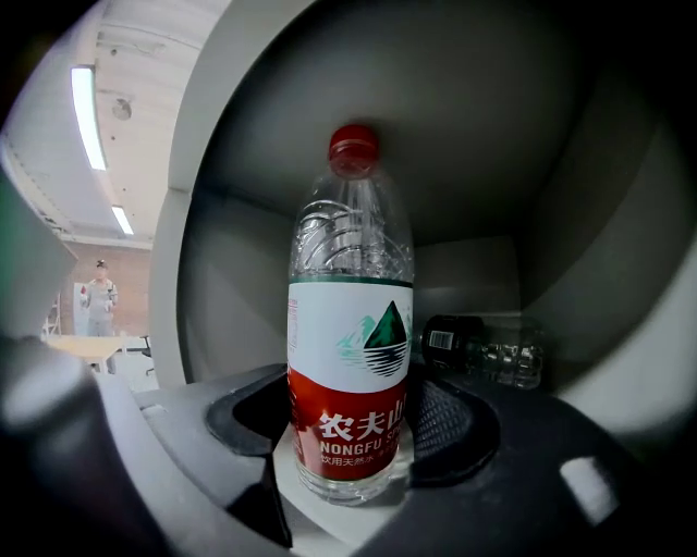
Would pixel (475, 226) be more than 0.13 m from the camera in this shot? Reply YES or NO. YES
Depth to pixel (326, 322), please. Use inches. roughly 2 in
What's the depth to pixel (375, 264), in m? roughly 0.06 m
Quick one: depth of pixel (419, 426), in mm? roughly 61 mm
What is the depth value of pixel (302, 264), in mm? roughly 66 mm
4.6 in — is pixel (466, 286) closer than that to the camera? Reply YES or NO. NO
